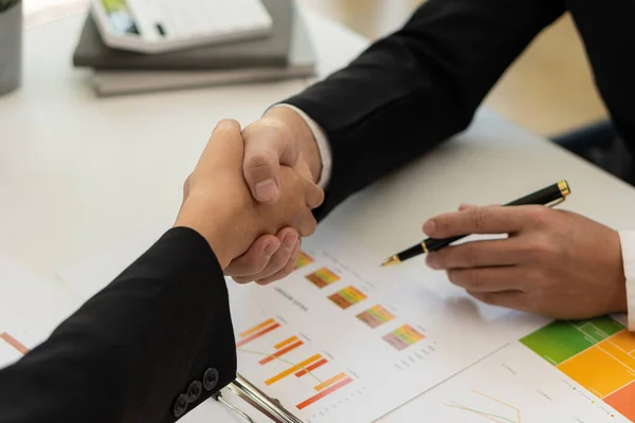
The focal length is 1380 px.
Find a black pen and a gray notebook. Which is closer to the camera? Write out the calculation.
Black pen: at (436, 244), depth ≈ 97.5 cm
Gray notebook: at (212, 77), depth ≈ 118.6 cm
Comparison: 97.5 < 118.6
Answer: black pen
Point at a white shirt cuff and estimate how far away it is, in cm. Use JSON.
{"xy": [320, 145], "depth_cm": 103.7}
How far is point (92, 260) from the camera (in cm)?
97.1
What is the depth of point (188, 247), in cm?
84.5
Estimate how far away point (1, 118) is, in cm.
112.4
